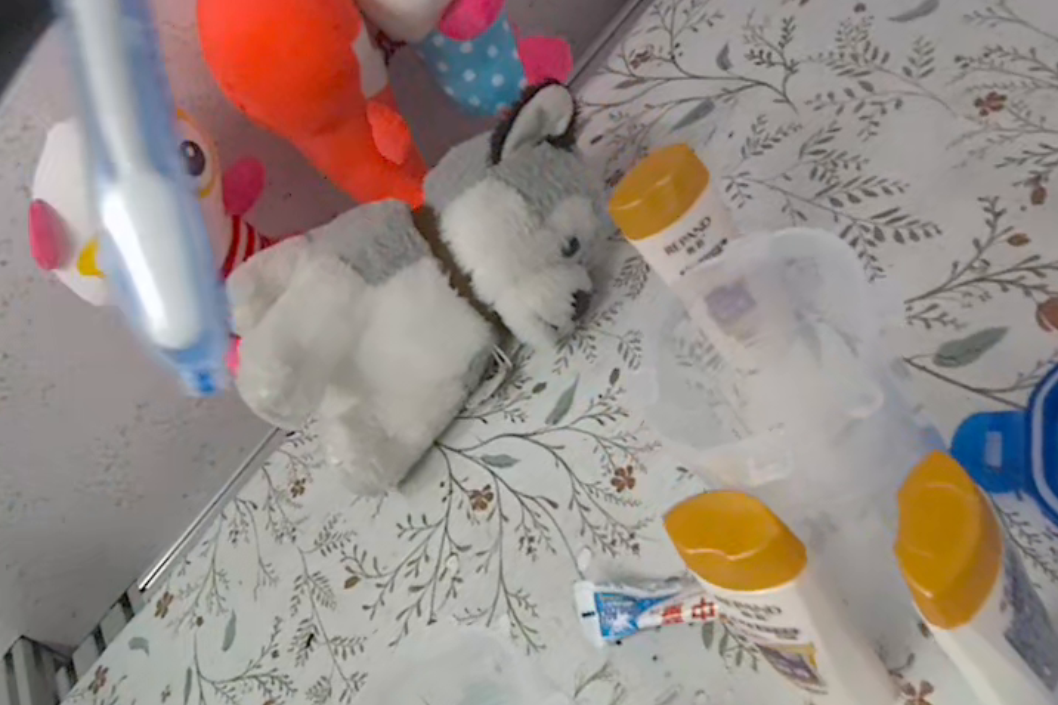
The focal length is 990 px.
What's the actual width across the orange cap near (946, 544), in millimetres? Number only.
27
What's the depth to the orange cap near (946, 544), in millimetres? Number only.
261
